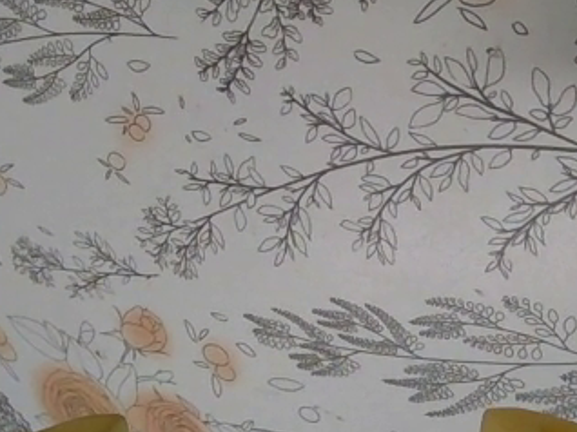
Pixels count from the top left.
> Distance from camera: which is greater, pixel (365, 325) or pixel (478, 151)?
pixel (365, 325)
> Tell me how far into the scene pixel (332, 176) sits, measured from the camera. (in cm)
16.7 cm
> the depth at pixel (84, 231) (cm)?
21.5 cm
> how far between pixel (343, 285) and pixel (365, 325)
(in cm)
1.2 cm
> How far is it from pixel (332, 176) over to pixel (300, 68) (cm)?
2.7 cm
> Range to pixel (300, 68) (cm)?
15.8 cm
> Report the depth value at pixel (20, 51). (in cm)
19.4 cm
